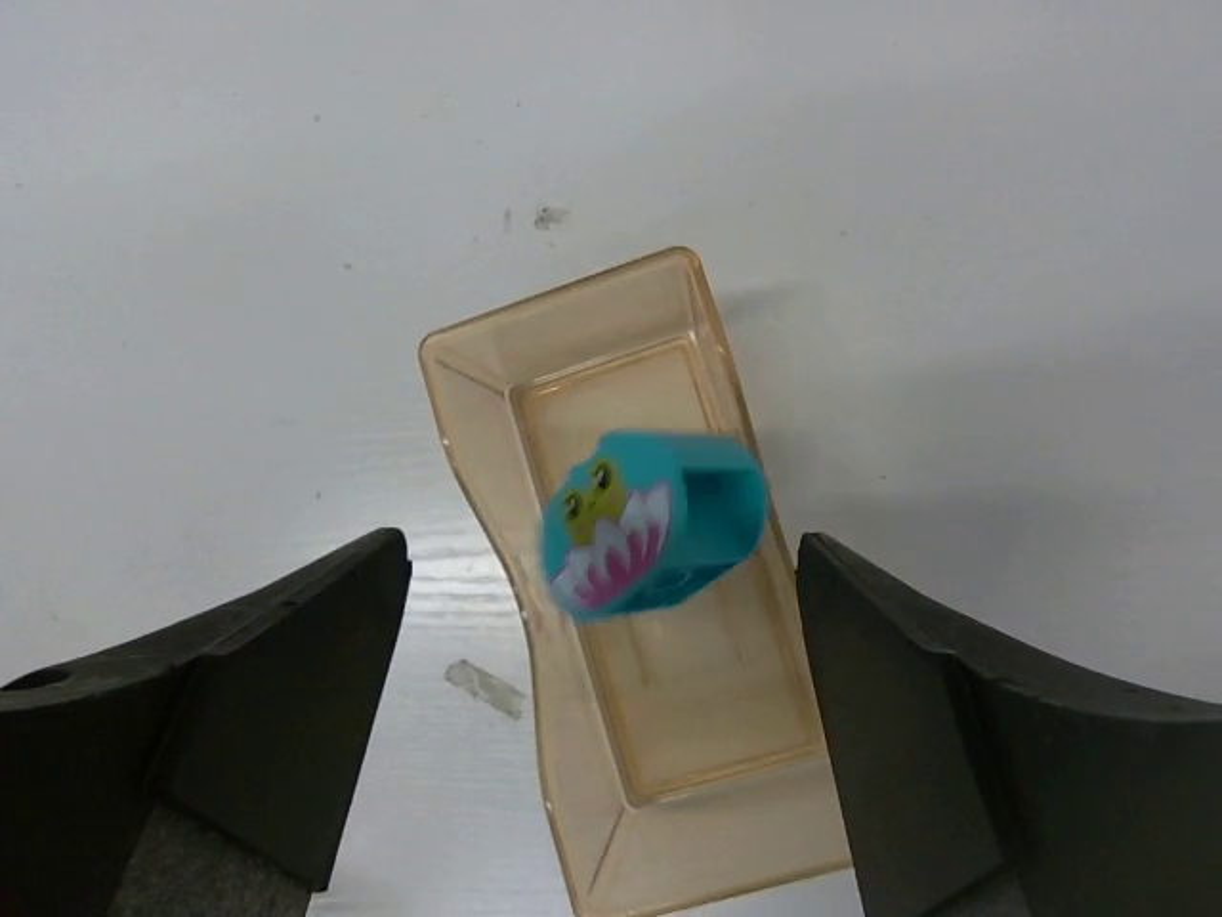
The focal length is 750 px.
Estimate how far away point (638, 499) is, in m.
0.186
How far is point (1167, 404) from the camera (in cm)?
23.2
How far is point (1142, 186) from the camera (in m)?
0.238
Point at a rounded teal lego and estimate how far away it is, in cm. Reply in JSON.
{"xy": [663, 511], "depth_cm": 18.1}
